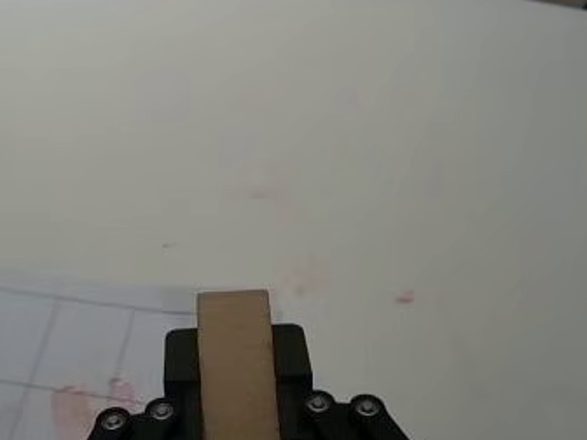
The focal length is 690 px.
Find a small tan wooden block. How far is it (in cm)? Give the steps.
Pixel: (236, 327)
Edge pixels: (202, 391), (275, 388)
Size in the image = √((275 − 202)² + (391 − 388)²) = 73 px
Physical size ≈ 1.6 cm
Distance from the camera = focal length × physical size / size in the image = 690 × 1.6 / 73 = 15.1 cm
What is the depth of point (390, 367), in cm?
27.4
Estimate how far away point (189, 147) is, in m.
0.337
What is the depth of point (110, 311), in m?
0.293
